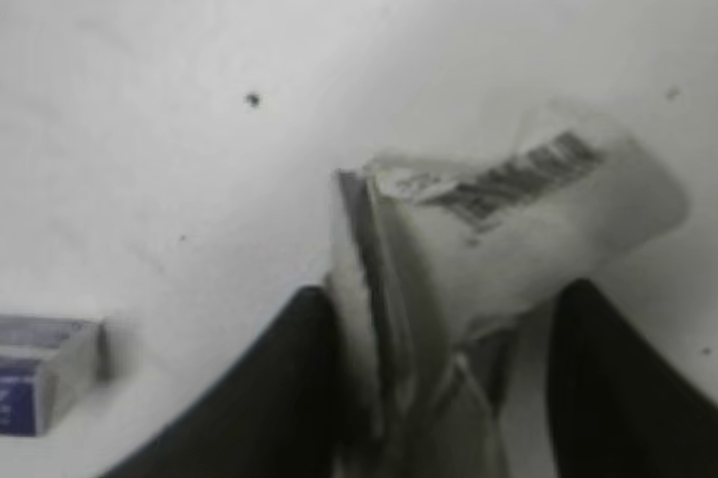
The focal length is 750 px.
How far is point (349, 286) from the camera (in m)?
0.111
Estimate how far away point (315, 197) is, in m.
0.113
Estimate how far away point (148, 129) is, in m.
0.111
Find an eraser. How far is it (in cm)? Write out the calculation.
Position in the image: (28, 365)
Endpoints: (25, 436), (31, 319)
Size in the image = √((31 − 25)² + (436 − 319)²) = 117 px
True size ≈ 1.8 cm
Distance = focal length × true size ÷ size in the image = 750 × 1.8 ÷ 117 = 11.5 cm
